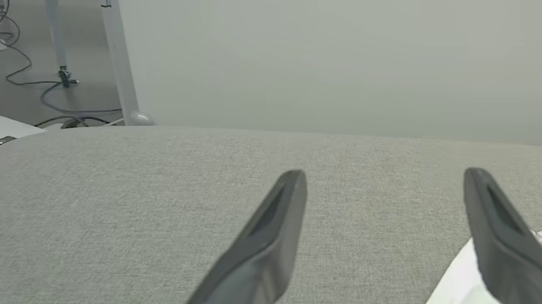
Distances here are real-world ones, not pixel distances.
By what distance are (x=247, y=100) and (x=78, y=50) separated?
1222 mm

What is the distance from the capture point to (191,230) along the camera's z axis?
291mm

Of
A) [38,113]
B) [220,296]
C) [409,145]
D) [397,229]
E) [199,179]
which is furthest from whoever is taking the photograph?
[38,113]

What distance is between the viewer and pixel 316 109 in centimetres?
64.3

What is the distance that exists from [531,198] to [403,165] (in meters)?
0.12

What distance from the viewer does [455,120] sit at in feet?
1.98

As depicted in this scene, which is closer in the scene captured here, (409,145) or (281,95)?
(409,145)

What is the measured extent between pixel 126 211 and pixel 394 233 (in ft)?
0.64

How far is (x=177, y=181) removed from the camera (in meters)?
0.35

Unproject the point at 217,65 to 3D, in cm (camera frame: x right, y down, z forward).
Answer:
(-7.8, -13.2, 64.1)

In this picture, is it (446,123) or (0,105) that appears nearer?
(446,123)

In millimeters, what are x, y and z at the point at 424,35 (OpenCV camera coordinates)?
(222, -172, 546)

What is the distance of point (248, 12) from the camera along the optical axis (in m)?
0.59

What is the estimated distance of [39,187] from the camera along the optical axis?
0.35 m

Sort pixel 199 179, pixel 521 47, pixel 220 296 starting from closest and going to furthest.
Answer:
pixel 220 296 → pixel 199 179 → pixel 521 47

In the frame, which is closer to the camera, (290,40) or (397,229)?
(397,229)

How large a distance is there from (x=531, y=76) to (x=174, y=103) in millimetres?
570

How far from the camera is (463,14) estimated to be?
0.52 m

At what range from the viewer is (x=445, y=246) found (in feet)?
0.86

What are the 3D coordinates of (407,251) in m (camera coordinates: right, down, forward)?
(0.093, 0.069, 0.261)

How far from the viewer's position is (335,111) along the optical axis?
2.094 feet

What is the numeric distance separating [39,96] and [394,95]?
109.7cm

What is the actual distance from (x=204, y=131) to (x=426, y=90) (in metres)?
0.35
